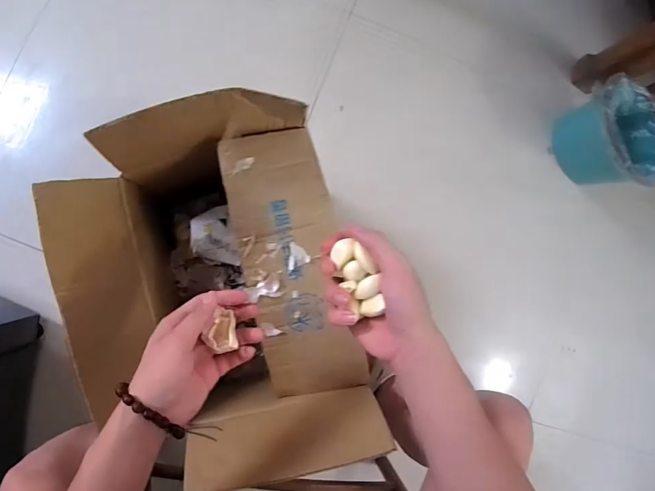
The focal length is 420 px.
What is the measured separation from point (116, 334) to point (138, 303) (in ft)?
0.19

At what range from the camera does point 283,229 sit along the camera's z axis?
547 mm

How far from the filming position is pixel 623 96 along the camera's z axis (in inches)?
29.43

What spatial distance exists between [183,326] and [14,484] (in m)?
0.25

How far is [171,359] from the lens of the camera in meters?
0.32

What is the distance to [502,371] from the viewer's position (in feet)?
3.20

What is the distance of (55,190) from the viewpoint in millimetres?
433

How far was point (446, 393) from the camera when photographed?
0.33 m

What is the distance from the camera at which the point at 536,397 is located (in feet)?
3.21

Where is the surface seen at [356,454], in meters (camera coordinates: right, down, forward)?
(0.039, 0.243, 0.444)

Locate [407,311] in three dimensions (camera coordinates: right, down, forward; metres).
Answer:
(0.071, 0.056, 0.357)

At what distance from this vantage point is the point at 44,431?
0.78m

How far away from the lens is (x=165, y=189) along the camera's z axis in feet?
1.98

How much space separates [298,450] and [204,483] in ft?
0.40

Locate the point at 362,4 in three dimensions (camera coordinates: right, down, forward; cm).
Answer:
(10.1, -59.7, 90.2)

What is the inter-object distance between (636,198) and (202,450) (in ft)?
3.45
